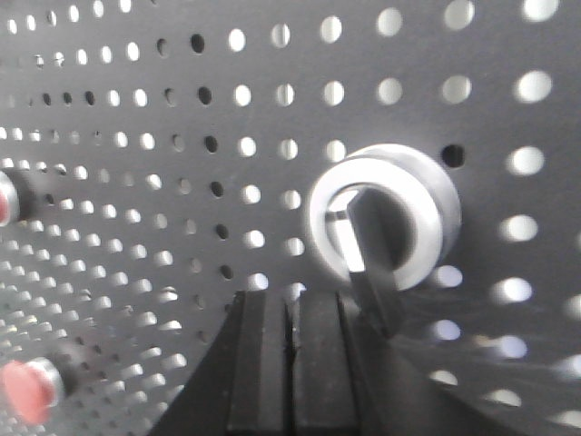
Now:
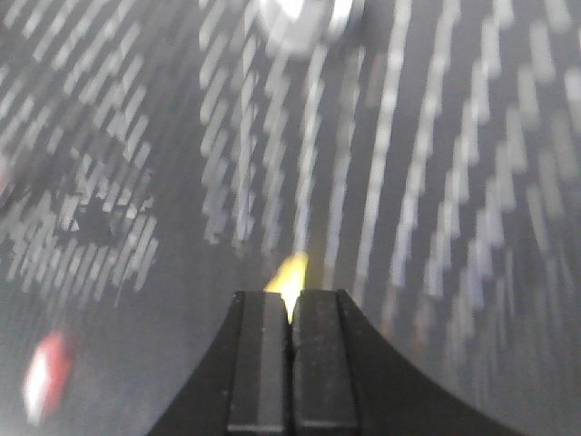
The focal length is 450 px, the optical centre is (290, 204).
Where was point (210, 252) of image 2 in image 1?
out of view
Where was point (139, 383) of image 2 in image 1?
out of view
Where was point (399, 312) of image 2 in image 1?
out of view
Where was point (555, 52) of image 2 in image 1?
out of view
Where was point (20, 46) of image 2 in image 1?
[45, 244]
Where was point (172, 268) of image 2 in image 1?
out of view
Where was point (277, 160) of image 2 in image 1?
hidden
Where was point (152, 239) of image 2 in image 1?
out of view
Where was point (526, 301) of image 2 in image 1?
out of view
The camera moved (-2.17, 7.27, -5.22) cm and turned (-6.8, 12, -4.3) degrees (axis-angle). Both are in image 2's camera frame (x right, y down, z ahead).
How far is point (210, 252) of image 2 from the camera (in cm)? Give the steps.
Match in image 1: out of view, so can't triangulate
Estimated depth ≈ 26.1 cm
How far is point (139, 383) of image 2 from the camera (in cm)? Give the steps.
Match in image 1: out of view, so can't triangulate
Estimated depth ≈ 33.3 cm
